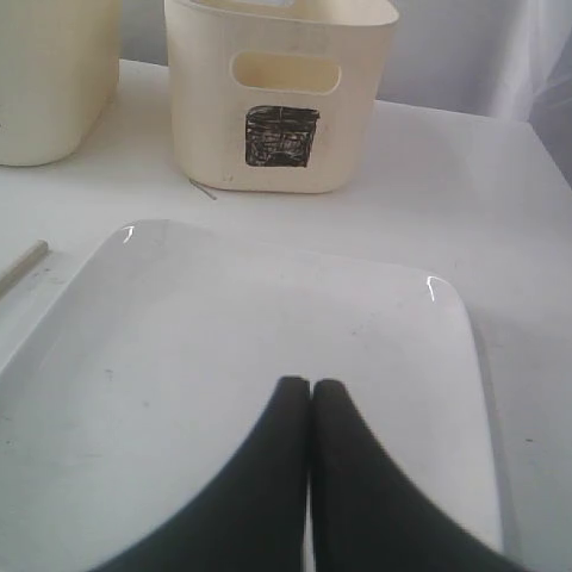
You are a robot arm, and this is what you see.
Which way should I jog the tool to line it up with the triangle bin near (x=16, y=84), left or right?
1) right
2) left
2) left
How far left/right must the TCP travel to sit in line with the plate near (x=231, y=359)?
1) right by 0.043 m
2) left by 0.043 m
2) left by 0.043 m
How far forward, along the gripper's axis, is the plate from the tips of the jaws?
1) 0.197 m
2) 0.383 m
1) 0.197 m
Tool frame: the square bin near (x=279, y=100)'s up/down offset from the tool axis?
1) up by 0.032 m
2) down by 0.032 m
1) up by 0.032 m
Estimate how far the square bin near (x=279, y=100) sits to the left or right of the gripper tips.
Left by 0.020 m
